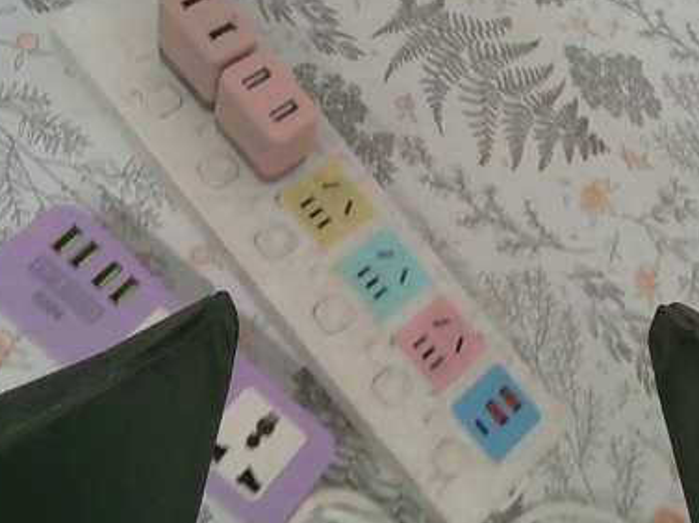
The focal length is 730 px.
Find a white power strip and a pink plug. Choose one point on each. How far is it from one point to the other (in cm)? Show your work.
White power strip: pixel (395, 338), depth ≈ 33.6 cm
Pink plug: pixel (267, 115), depth ≈ 29.8 cm
Gap in the image plane ≈ 10.9 cm
Depth gap = 33.6 - 29.8 = 3.8 cm
Distance = sqrt(gap in the image plane^2 + depth gap^2) = sqrt(10.9^2 + 3.8^2) = 11.5 cm
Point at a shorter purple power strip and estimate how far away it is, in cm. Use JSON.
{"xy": [65, 280], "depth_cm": 29.4}
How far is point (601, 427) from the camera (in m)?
0.393
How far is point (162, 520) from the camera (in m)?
0.112
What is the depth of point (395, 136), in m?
0.404
